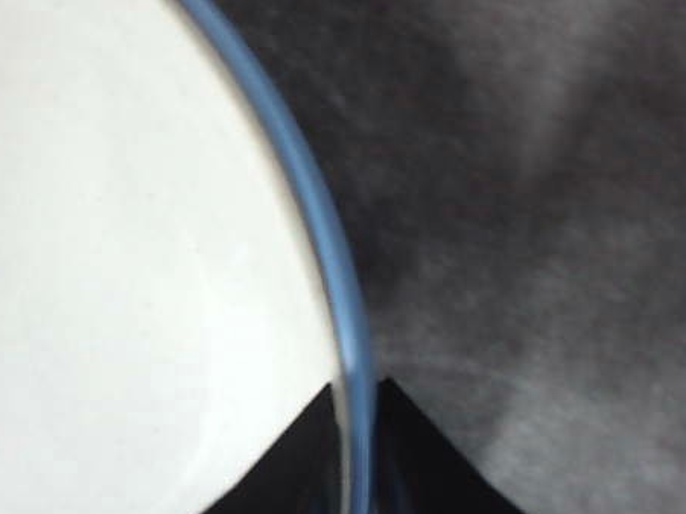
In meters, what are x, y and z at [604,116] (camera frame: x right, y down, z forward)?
(0.043, -0.023, 0.110)

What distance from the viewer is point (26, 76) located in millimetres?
149

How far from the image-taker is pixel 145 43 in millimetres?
131

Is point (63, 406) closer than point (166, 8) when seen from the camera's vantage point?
No

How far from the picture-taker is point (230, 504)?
8.3 centimetres

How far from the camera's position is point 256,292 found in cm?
13.9

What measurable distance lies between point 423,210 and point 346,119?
0.90 inches

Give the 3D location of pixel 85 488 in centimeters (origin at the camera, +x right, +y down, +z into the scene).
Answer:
(-6.6, 6.0, 18.0)

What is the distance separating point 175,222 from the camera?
0.475ft

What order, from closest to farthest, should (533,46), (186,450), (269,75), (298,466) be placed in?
(298,466) → (533,46) → (269,75) → (186,450)

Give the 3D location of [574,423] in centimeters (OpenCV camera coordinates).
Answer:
(4.3, 3.1, 12.8)

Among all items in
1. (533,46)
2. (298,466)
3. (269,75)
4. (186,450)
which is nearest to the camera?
(298,466)

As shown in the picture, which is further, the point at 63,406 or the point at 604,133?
the point at 63,406

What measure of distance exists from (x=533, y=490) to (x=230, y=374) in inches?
2.61

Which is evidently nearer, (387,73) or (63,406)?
(387,73)

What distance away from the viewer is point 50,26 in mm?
139

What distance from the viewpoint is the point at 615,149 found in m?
0.111

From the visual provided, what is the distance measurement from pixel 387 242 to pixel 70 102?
7.4 cm

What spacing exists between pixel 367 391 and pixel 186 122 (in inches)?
2.50

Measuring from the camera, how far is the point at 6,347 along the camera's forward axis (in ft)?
0.587

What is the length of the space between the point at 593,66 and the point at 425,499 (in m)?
0.072

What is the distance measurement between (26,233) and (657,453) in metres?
0.143

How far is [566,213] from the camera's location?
0.384ft
